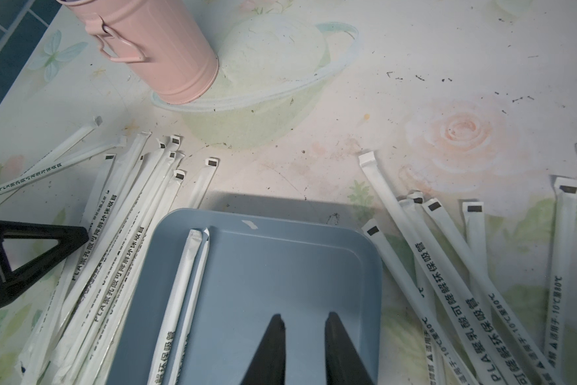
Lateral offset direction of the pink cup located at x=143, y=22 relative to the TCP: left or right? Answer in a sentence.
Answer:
The lateral correction needed for the pink cup located at x=143, y=22 is to the left.
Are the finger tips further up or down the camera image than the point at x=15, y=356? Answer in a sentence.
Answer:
The finger tips are further up in the camera image.
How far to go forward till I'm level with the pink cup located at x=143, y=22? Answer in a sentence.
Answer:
The pink cup located at x=143, y=22 lies ahead of the gripper tips, along the gripper axis, by 18.6 centimetres.
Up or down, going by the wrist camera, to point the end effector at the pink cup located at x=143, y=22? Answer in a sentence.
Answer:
Aiming the end effector at the pink cup located at x=143, y=22 requires, in the camera image, a move up.
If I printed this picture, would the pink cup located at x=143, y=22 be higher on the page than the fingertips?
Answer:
Yes.
